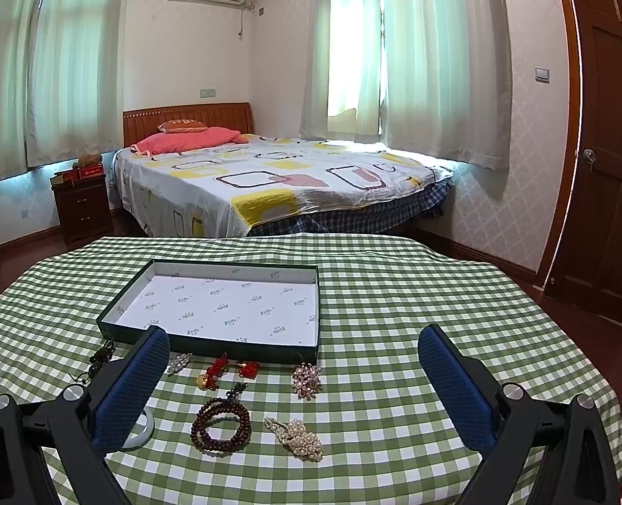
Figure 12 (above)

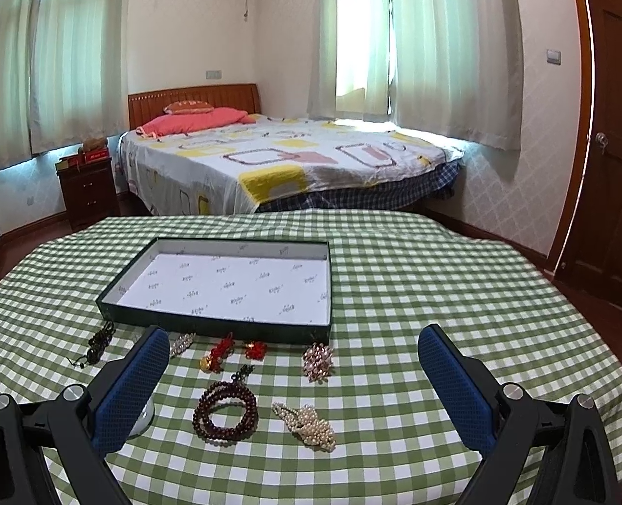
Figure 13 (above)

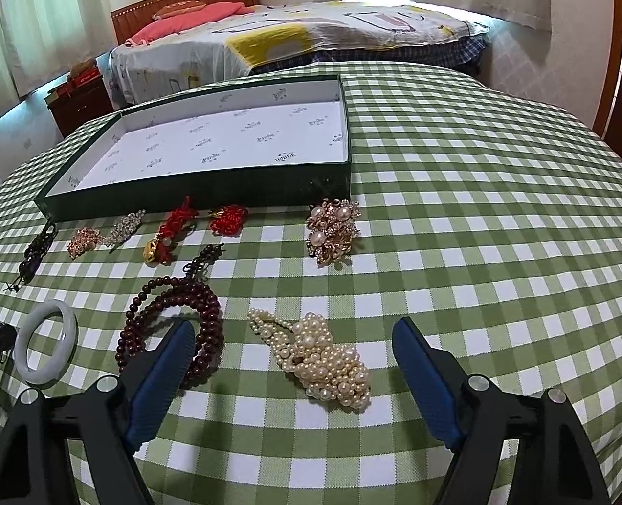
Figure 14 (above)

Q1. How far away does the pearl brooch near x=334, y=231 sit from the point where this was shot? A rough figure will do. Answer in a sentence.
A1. Along the camera's viewing axis, the pearl brooch near x=334, y=231 is 18 centimetres out.

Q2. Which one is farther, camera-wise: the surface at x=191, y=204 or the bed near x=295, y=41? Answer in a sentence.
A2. Measured from the camera, the farther of the surface at x=191, y=204 and the bed near x=295, y=41 is the bed near x=295, y=41.

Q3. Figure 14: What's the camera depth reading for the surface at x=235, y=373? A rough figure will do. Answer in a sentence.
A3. Along the camera's viewing axis, the surface at x=235, y=373 is 14 centimetres out.

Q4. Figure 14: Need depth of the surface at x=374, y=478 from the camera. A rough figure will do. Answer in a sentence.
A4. From the lens, the surface at x=374, y=478 is about 10 centimetres away.

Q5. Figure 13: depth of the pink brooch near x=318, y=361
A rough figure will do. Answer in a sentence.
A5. The pink brooch near x=318, y=361 appears at a camera distance of 32 centimetres.

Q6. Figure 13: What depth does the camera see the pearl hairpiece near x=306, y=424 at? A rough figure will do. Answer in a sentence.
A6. Looking through the camera, the pearl hairpiece near x=306, y=424 is about 24 centimetres away.

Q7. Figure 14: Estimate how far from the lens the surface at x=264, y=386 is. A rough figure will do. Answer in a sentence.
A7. Looking through the camera, the surface at x=264, y=386 is about 13 centimetres away.

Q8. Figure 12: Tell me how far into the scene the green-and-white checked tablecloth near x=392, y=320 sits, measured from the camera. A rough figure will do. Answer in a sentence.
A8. The distance between the lens and the green-and-white checked tablecloth near x=392, y=320 is 46 centimetres.

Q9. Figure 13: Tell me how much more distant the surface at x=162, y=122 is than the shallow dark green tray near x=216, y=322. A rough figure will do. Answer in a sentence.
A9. The surface at x=162, y=122 is farther from the camera than the shallow dark green tray near x=216, y=322 by 165 centimetres.

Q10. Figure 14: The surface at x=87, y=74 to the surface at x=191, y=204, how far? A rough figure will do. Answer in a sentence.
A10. The distance separating the surface at x=87, y=74 and the surface at x=191, y=204 is roughly 225 centimetres.

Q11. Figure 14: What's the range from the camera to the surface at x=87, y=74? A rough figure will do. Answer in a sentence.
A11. Relative to the camera, the surface at x=87, y=74 sits at a depth of 141 centimetres.

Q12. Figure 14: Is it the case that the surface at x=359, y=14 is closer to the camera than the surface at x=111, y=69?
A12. Yes.

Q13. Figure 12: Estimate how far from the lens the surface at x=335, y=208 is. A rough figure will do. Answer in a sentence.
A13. From where the picture was taken, the surface at x=335, y=208 is about 106 centimetres away.

